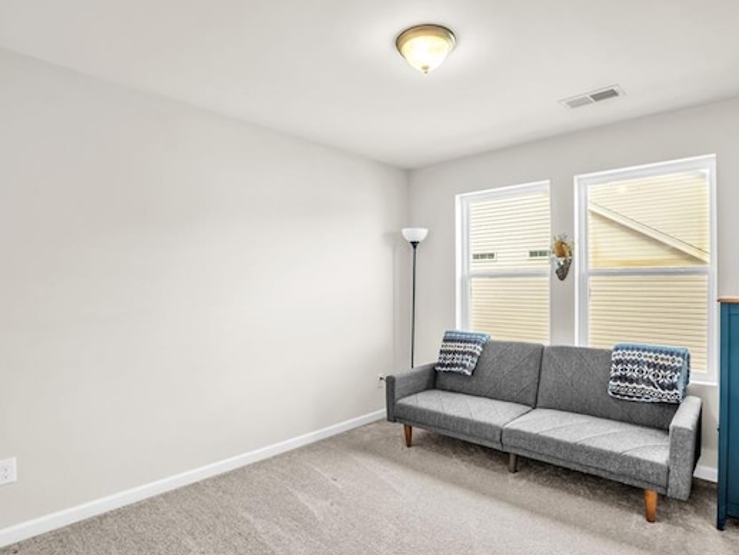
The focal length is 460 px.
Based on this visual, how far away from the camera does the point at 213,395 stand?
10.6 ft

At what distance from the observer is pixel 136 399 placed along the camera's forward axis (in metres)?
2.86

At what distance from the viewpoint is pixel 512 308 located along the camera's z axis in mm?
4139

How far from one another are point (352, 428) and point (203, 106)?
2865 mm

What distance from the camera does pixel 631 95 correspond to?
9.70 feet

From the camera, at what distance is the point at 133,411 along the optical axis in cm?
285

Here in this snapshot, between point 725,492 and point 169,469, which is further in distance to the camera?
point 169,469

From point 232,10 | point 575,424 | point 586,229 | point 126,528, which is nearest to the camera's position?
point 232,10

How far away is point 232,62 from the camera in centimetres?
255

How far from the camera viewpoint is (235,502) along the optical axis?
9.11ft

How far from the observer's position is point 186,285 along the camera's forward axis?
3095 mm

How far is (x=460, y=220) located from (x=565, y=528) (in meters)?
2.78

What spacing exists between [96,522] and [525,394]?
292 centimetres

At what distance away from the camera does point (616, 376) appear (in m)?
3.08

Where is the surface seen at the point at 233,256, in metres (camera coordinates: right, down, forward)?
(-0.97, -0.15, 3.35)

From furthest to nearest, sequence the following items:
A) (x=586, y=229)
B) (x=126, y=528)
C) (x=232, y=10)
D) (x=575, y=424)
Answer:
(x=586, y=229), (x=575, y=424), (x=126, y=528), (x=232, y=10)

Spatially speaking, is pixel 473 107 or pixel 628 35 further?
pixel 473 107

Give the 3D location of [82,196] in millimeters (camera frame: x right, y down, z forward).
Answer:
(-1623, -455, 2661)

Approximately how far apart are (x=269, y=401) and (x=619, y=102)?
3.25 meters

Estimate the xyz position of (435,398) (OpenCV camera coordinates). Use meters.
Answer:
(0.52, 0.96, 3.65)

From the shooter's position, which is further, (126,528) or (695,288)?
(695,288)

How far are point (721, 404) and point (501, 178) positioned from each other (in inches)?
93.7

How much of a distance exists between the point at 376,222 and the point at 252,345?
1728mm
